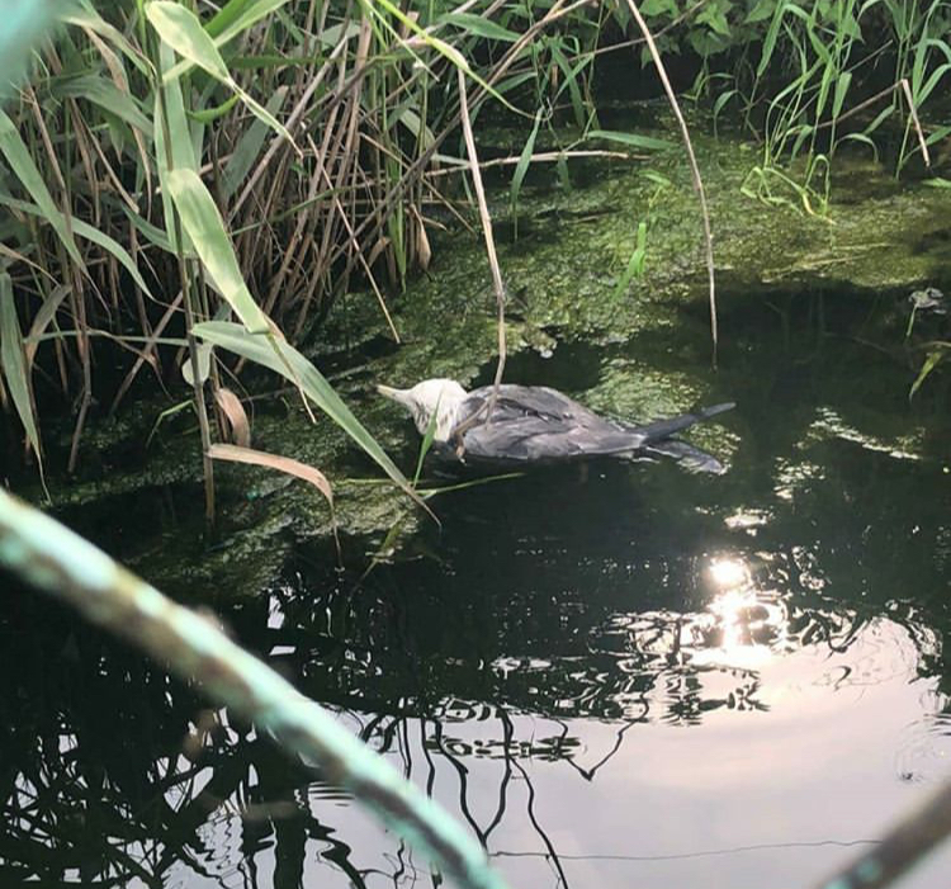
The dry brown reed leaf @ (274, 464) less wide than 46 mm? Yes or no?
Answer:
Yes.
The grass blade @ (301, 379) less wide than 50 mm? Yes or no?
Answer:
Yes.
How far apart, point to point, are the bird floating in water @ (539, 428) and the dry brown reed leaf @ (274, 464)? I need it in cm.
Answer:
~54.2 cm.
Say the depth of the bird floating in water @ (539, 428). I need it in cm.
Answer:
~284.3 cm.
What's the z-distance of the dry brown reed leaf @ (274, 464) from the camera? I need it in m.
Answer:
~2.440 m.
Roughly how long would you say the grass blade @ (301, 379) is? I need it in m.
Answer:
~0.344 m.
